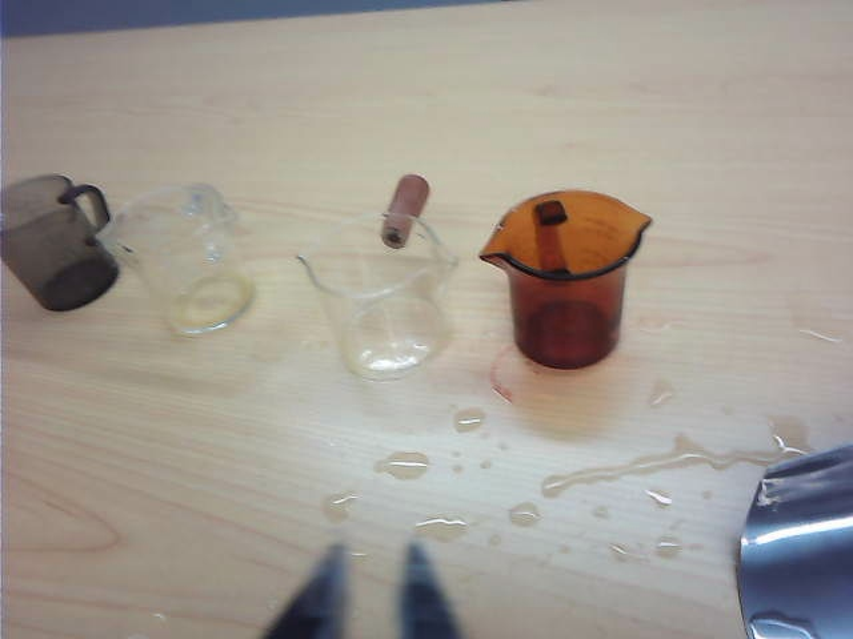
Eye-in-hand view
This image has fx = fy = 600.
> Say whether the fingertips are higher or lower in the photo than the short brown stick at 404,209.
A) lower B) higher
A)
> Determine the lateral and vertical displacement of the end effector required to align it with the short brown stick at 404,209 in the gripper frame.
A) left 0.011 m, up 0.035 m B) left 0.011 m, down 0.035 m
B)
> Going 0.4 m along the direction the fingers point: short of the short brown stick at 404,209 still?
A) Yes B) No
B)
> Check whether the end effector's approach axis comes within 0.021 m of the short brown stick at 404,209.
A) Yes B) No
B)
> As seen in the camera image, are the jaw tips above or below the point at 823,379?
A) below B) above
A)
